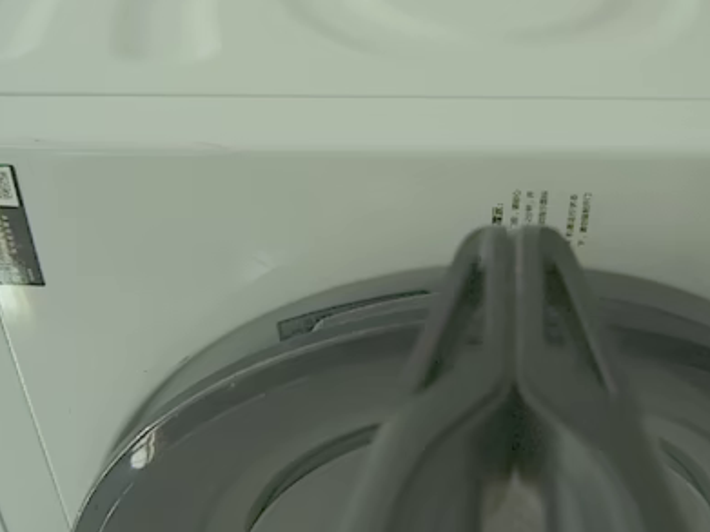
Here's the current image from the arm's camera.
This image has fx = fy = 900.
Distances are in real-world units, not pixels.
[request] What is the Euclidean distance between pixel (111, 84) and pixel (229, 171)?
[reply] Around 63 millimetres.
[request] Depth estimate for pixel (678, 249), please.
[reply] Approximately 389 millimetres.
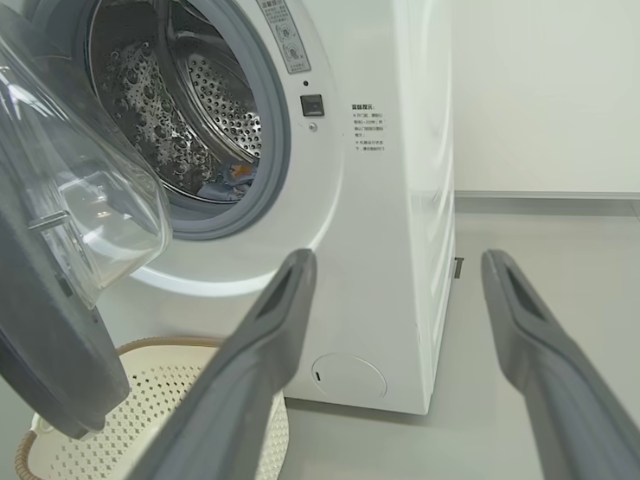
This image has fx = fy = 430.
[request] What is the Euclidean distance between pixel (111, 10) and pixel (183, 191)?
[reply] Around 246 millimetres.
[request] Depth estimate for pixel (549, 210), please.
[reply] Approximately 1038 millimetres.
